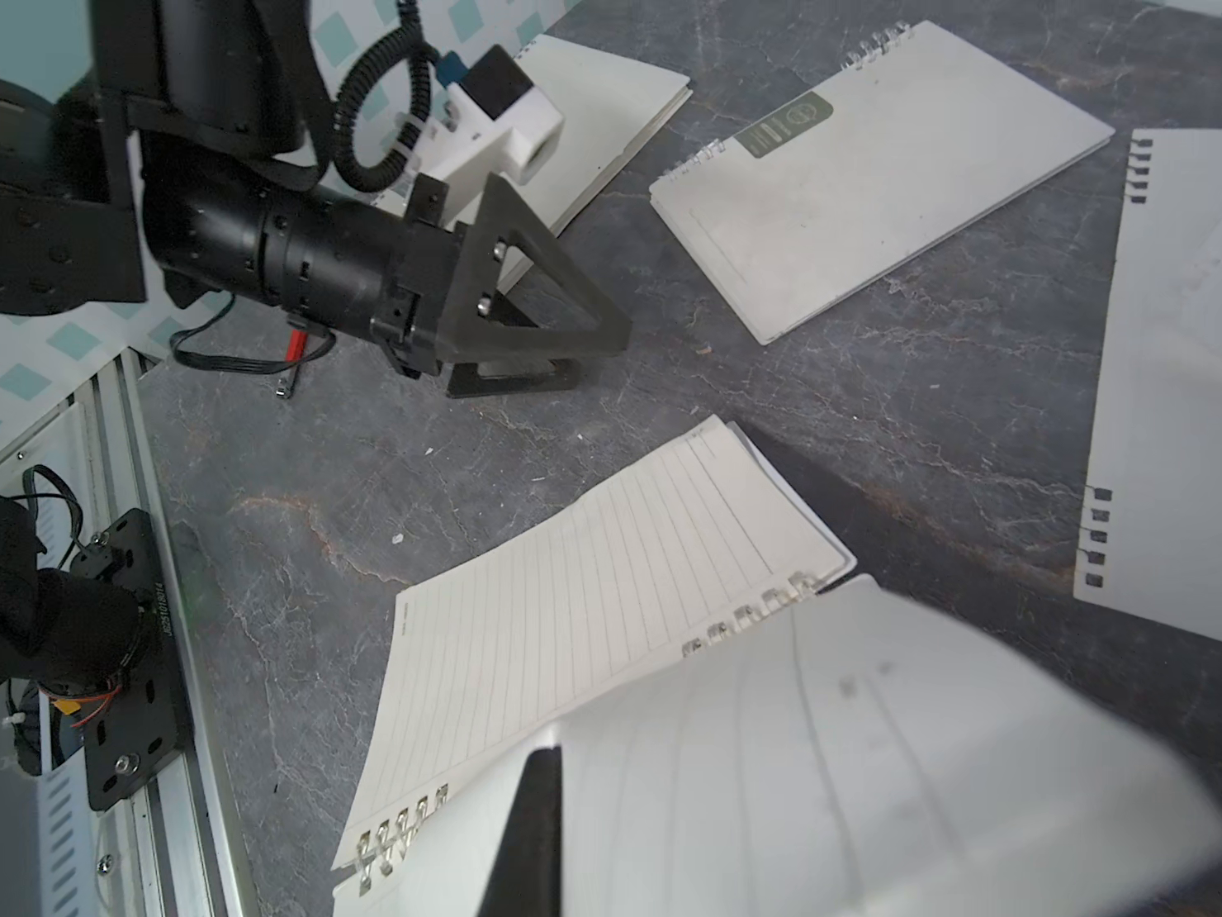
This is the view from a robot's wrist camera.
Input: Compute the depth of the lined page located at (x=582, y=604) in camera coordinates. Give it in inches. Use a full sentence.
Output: From where the picture was taken, the lined page located at (x=582, y=604) is about 11.7in away.
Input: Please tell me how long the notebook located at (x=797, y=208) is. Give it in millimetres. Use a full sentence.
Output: In real life, the notebook located at (x=797, y=208) is about 232mm long.
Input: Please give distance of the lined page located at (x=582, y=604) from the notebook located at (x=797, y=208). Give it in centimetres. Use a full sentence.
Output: The Euclidean distance from the lined page located at (x=582, y=604) to the notebook located at (x=797, y=208) measures 27.5cm.
